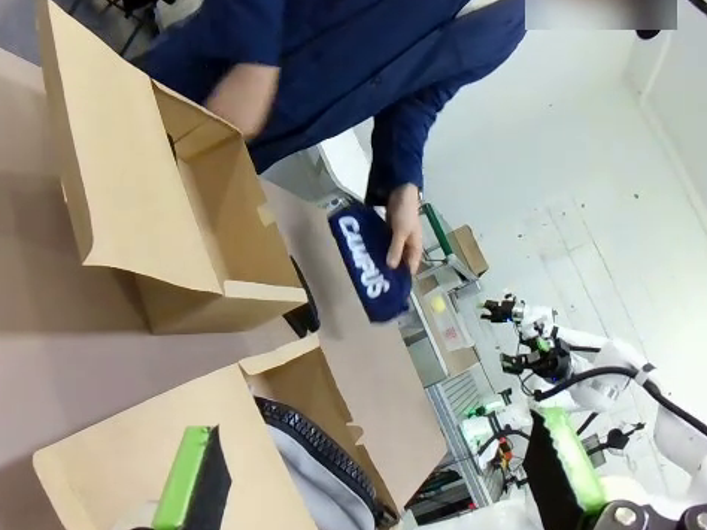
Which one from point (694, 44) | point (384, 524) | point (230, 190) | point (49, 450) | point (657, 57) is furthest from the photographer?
point (657, 57)

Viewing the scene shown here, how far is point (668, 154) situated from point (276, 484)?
3.578m

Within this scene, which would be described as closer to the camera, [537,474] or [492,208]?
[537,474]

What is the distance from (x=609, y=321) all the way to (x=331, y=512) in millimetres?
3038

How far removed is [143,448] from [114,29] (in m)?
2.238

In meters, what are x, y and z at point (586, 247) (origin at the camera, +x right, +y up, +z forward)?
(1.460, 0.122, 3.176)

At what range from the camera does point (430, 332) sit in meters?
2.100

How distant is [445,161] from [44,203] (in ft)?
10.916

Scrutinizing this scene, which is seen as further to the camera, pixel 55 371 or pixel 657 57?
pixel 657 57

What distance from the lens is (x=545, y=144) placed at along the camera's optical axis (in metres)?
3.365

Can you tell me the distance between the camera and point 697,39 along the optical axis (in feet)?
8.204

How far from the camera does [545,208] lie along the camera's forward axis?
3296 millimetres

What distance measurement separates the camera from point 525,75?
9.724 ft

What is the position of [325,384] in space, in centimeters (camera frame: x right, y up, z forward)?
(-3.1, -13.3, 59.4)

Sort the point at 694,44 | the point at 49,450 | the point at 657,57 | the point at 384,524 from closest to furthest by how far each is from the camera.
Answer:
the point at 49,450
the point at 384,524
the point at 694,44
the point at 657,57

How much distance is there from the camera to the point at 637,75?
3.184 meters

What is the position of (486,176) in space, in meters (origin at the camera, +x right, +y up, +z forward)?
(0.872, 0.580, 3.442)

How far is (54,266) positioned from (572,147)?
11.336ft

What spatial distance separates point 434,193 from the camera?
3.526 metres

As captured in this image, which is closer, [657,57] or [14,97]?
[14,97]

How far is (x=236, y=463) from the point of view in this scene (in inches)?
13.87

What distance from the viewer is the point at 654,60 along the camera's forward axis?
115.66 inches

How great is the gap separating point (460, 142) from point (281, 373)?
3.050 metres
